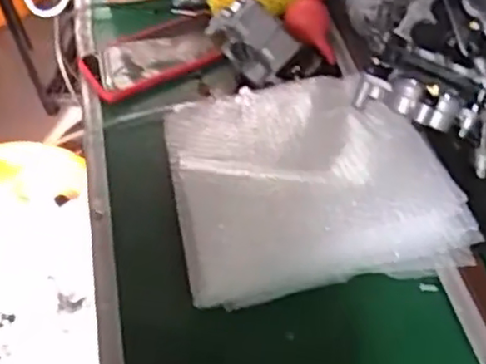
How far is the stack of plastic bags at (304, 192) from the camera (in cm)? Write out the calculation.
Endpoints: (183, 245), (466, 195)
Physical size ≈ 24.2 cm
Size in pixels = sqrt((466 - 183)^2 + (245 - 195)^2) = 287 px
Focal length ≈ 670 px
Distance from the camera = focal length * physical size / size in pixels = 670 * 24.2 / 287 = 56.5 cm
